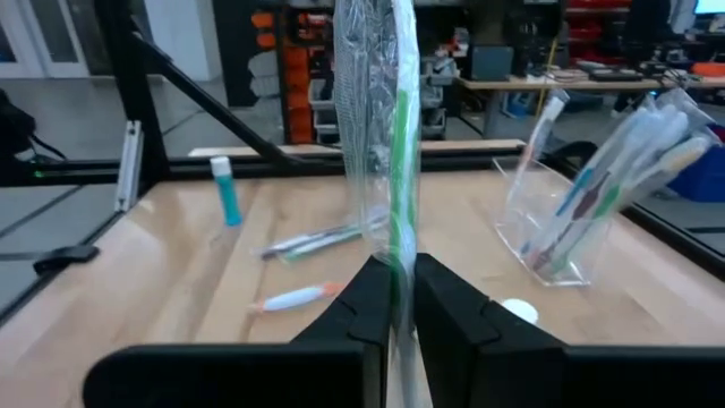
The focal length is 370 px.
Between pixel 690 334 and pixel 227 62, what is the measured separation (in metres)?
4.331

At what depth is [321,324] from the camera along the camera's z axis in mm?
64

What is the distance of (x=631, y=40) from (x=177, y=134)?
4266 mm

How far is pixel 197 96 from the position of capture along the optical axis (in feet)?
1.913

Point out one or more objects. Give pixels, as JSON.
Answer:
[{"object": "wrapped green toothbrush", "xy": [395, 170]}]

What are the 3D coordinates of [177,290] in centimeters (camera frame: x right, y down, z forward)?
(-19.4, 8.8, 37.9)

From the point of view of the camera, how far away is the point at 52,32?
4605 millimetres

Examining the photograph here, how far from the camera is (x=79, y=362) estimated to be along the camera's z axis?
300mm

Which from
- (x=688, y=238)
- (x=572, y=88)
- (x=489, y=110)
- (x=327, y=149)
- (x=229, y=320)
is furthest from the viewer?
(x=489, y=110)

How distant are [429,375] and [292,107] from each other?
8.859 feet

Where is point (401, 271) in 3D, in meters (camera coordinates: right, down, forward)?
(0.010, 0.017, 0.094)

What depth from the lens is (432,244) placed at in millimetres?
456

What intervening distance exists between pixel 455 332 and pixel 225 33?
4.387 m

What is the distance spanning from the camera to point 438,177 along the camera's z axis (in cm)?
65.1

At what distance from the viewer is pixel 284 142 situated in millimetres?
2735

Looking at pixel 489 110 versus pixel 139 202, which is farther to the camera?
pixel 489 110

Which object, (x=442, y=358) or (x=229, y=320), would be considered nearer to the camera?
(x=442, y=358)

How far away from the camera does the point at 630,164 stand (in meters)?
0.320
